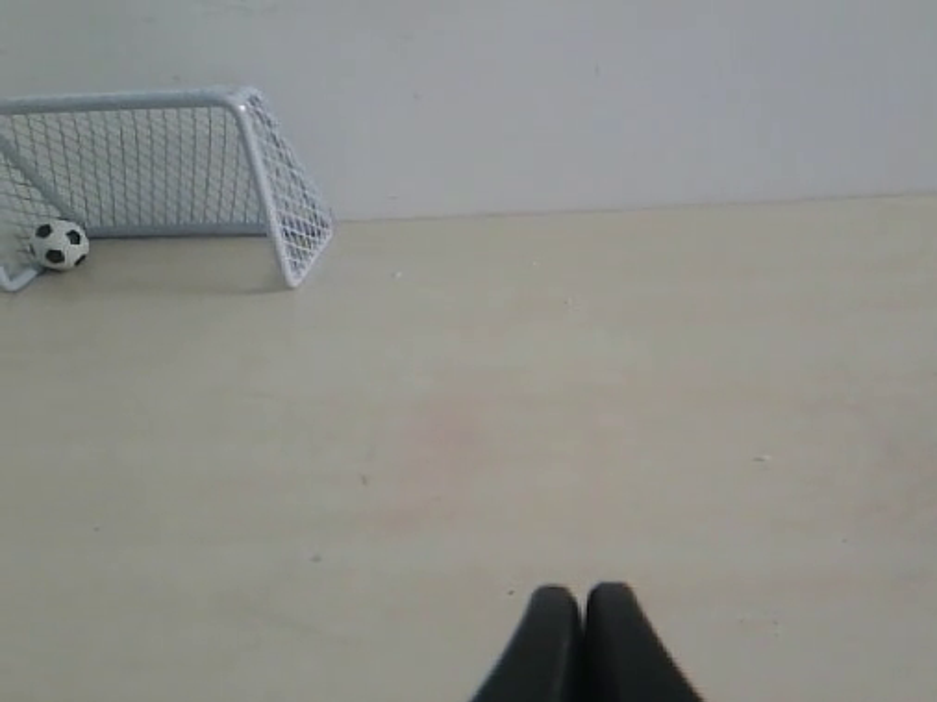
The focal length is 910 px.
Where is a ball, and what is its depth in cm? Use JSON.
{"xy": [62, 247], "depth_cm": 61.5}
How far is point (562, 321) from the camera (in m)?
0.54
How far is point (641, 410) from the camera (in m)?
0.46
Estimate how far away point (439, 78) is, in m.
0.60
